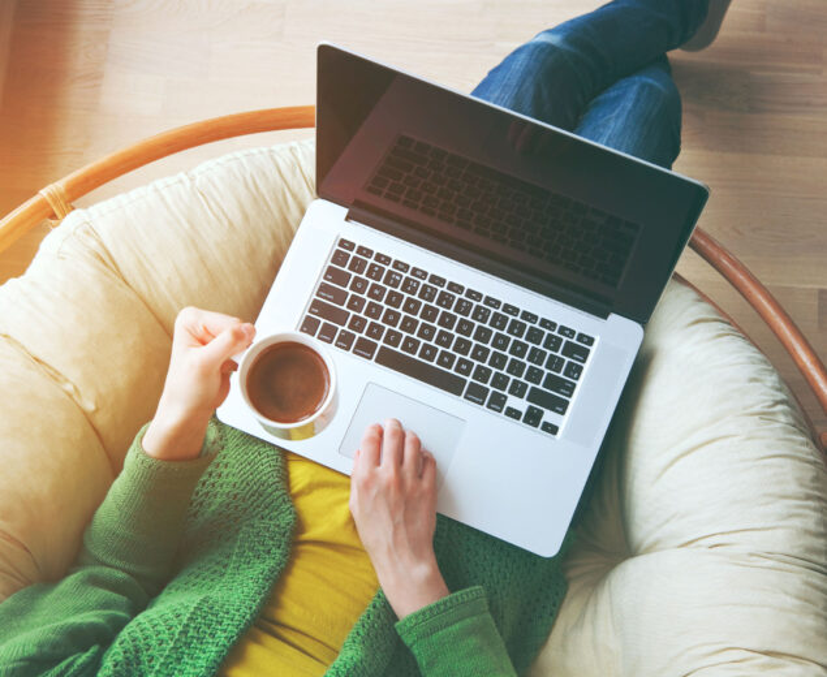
Hey, how wide's the white coffee mug? Give it in cm. Answer in a sentence.
Answer:
The breadth of the white coffee mug is about 9.0 cm.
Width across the knit sleeve seen at (456, 637), please. Give it in cm. Answer in a sentence.
Answer:
To grasp the knit sleeve seen at (456, 637), the gripper must open about 10.3 cm.
The laptop screen — real length? Give it in cm. Answer in a sentence.
Answer:
In real life, the laptop screen is about 35.9 cm long.
Please, the length of the laptop keyboard seen at (448, 335)? Give it in cm. Answer in a sentence.
Answer:
Measured along its longest side, the laptop keyboard seen at (448, 335) is about 27.0 cm.
How far is the laptop seen at (472, 290) located from the laptop keyboard seen at (448, 335)? Give it in cm. Answer in a sentence.
Answer:
As the crow flies, the laptop seen at (472, 290) to the laptop keyboard seen at (448, 335) is 5.0 cm.
